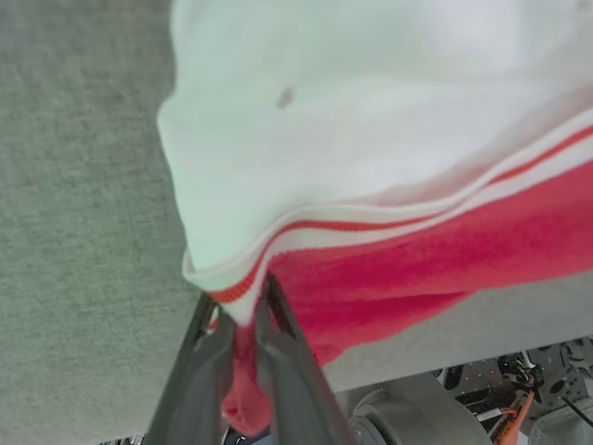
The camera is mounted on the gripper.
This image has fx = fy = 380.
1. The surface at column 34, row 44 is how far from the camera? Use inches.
~3.0 inches
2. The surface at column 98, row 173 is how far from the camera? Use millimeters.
~92 millimeters
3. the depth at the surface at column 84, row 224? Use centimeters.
~9.8 centimeters
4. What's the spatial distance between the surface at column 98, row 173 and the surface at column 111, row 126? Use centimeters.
~1.3 centimeters
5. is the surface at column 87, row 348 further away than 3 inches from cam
Yes
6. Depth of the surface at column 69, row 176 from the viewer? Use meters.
~0.091 meters
